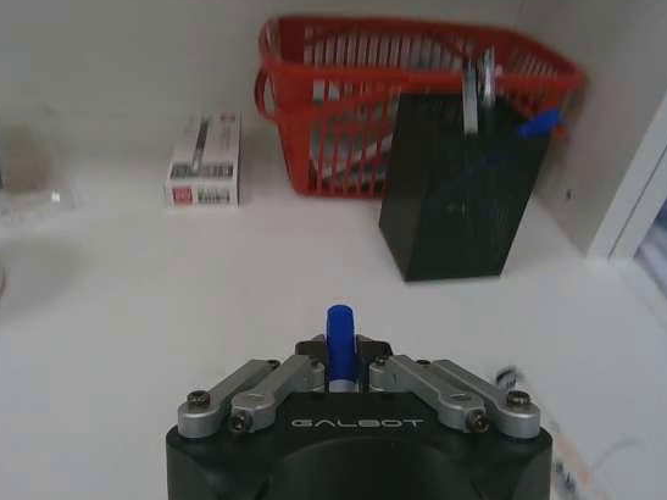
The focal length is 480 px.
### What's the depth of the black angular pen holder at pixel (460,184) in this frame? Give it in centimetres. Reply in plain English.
The distance between the lens and the black angular pen holder at pixel (460,184) is 28.7 cm.

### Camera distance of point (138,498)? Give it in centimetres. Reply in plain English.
Looking through the camera, point (138,498) is about 20.3 cm away.

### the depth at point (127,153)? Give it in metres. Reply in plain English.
Point (127,153) is at a depth of 0.451 m.

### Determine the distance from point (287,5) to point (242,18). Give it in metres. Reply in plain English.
Taking depth into account, point (287,5) and point (242,18) are 0.047 m apart.

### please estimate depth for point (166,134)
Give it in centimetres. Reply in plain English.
Seen from the camera, point (166,134) lies at a depth of 48.6 cm.

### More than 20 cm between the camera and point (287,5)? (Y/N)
Y

